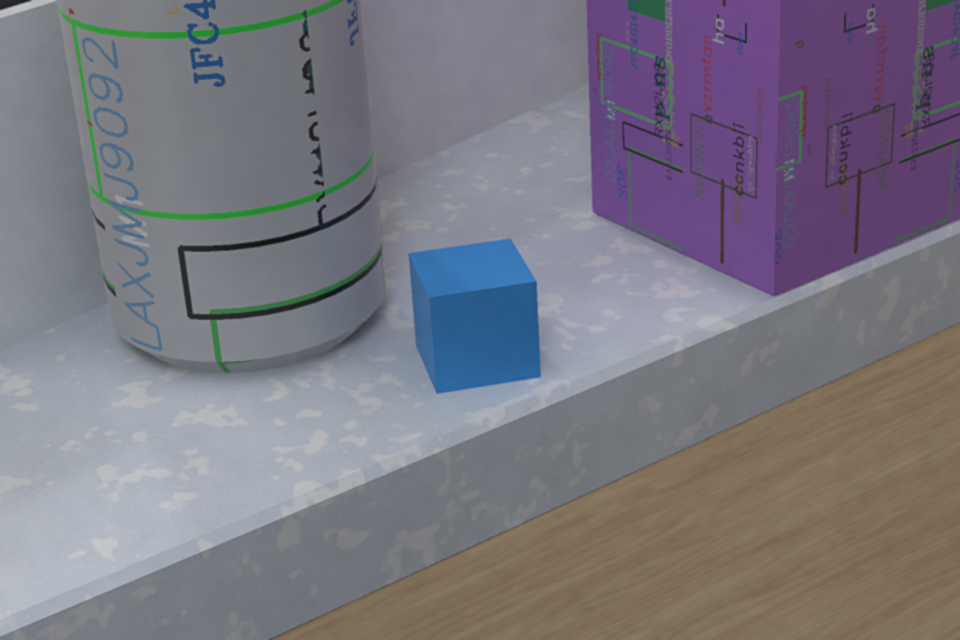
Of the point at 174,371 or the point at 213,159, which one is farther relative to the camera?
the point at 174,371

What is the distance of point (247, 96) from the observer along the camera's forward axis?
0.356m

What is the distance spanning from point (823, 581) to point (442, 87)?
135.7 centimetres

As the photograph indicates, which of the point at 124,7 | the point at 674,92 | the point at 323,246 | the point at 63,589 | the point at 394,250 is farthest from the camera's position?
the point at 394,250

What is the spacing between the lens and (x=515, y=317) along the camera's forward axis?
37.3 centimetres

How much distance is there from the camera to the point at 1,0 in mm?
451

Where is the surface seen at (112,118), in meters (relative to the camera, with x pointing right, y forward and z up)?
(-0.076, 0.363, 0.041)

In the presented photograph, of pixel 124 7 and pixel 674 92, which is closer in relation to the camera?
pixel 124 7

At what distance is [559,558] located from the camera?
1.823 metres

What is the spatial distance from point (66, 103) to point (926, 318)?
0.216 meters

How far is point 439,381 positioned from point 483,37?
0.517 feet

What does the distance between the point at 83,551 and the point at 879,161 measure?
0.204 m

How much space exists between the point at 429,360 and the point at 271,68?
71 millimetres

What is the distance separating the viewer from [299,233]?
374mm

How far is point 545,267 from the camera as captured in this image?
429mm

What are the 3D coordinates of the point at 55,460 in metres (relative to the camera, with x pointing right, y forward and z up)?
(-0.087, 0.361, -0.029)

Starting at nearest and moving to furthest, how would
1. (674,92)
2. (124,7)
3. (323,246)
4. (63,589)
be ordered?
(63,589), (124,7), (323,246), (674,92)

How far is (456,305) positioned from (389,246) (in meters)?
0.081

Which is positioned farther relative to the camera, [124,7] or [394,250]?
[394,250]

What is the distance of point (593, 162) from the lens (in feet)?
1.472

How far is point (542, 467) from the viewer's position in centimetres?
37.9

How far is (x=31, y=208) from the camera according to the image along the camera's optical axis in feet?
1.317

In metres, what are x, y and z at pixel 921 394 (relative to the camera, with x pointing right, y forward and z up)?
(0.521, 2.080, -0.088)
